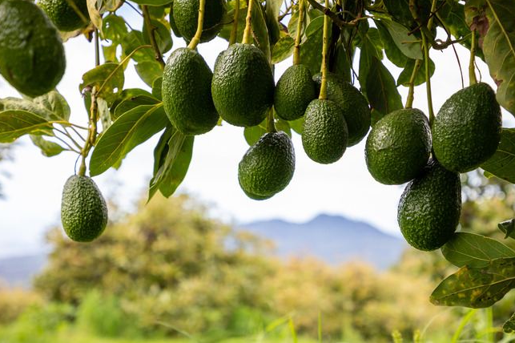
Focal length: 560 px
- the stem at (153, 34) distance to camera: 794 millimetres
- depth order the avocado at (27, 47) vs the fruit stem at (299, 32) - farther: the fruit stem
